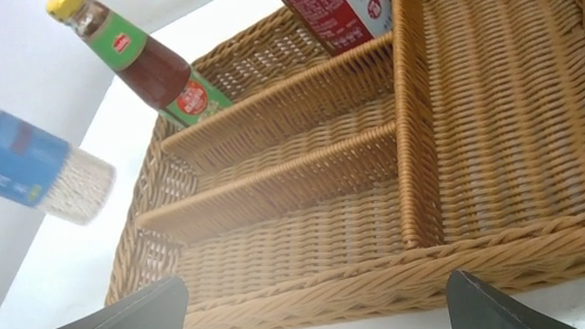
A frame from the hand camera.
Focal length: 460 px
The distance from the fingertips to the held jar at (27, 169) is 285 mm.
